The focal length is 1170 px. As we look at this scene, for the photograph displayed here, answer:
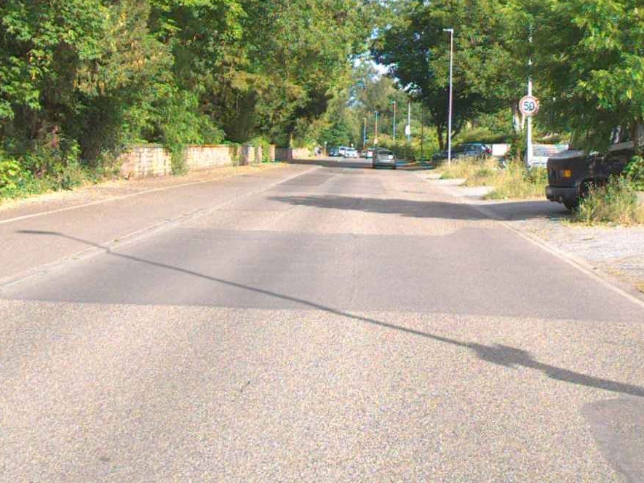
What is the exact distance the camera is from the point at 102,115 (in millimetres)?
37476

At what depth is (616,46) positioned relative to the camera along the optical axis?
836 inches

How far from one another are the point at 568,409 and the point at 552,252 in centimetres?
1036

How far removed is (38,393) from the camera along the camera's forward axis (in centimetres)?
711

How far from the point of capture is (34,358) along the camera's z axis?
817cm

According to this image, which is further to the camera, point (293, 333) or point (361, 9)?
point (361, 9)

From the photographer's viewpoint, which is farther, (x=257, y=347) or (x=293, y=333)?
(x=293, y=333)

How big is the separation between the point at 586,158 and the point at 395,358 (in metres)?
17.8

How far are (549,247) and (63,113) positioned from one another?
713 inches

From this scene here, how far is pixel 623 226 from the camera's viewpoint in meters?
20.9

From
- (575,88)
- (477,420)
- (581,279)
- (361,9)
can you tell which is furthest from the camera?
(361,9)

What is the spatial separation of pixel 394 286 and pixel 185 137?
40034 mm

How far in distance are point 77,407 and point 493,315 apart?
15.5 ft

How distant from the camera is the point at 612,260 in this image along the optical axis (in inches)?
618

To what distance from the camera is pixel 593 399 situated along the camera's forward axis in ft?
23.8

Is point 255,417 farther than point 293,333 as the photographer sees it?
No

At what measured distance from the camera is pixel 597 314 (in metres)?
10.8

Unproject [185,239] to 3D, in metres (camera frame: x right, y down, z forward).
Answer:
(-2.01, -0.03, 17.55)

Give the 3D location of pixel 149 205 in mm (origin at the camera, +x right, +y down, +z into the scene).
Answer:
(-3564, -721, 24439)

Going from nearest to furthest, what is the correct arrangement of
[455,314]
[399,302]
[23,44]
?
[455,314], [399,302], [23,44]

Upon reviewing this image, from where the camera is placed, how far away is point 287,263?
1427cm

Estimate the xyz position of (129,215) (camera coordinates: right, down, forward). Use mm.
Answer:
(-3414, -440, 21023)

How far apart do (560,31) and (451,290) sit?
11595 millimetres
